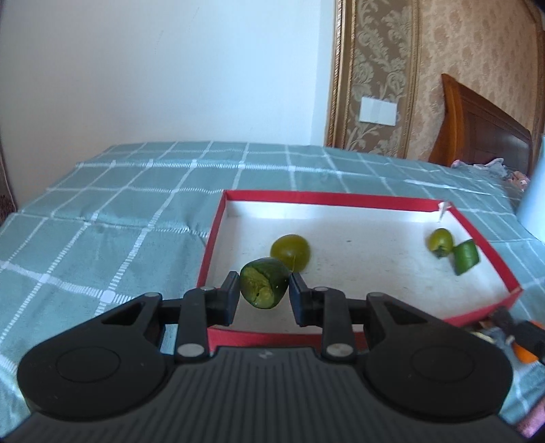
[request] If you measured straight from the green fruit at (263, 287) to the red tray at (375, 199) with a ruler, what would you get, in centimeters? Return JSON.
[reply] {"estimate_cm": 22}
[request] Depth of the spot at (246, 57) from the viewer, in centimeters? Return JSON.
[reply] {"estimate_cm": 68}
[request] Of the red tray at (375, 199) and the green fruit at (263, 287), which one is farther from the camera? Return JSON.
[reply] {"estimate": "red tray"}
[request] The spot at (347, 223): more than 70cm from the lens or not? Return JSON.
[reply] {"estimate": false}
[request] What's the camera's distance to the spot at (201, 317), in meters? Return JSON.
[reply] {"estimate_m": 0.08}
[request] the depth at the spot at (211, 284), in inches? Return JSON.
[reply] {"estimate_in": 8}
